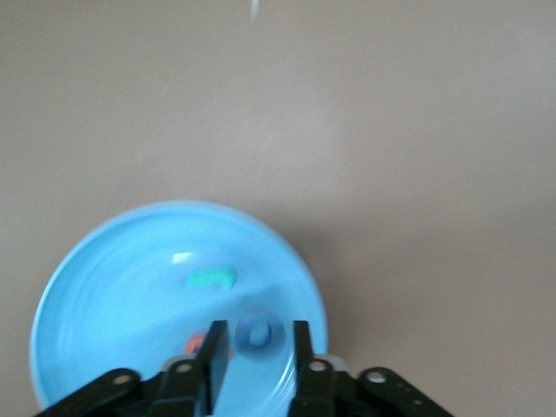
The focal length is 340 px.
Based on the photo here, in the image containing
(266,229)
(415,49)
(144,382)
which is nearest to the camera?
(144,382)

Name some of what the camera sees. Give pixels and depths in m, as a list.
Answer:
- blue plate [105, 261]: 0.235 m

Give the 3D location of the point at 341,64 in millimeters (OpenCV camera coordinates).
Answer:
(47, -112, 255)

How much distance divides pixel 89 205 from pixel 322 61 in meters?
0.203

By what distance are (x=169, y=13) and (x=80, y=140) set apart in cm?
11.3

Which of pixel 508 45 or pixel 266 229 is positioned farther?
pixel 508 45

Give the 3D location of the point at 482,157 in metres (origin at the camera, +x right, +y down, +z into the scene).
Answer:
(0.162, -0.044, 0.268)

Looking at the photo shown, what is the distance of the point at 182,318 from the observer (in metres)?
0.246

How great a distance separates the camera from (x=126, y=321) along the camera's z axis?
24.2cm

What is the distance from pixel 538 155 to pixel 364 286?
0.586 ft

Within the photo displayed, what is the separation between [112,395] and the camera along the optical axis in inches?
3.96

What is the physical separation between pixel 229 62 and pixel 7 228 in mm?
200

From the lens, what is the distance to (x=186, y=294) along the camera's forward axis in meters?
0.245

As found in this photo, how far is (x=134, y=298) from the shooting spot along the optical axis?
0.794 ft

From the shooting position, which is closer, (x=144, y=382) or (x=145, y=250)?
(x=144, y=382)

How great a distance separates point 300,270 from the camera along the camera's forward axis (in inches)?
9.35

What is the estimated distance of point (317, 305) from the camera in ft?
0.788

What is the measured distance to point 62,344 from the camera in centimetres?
23.0
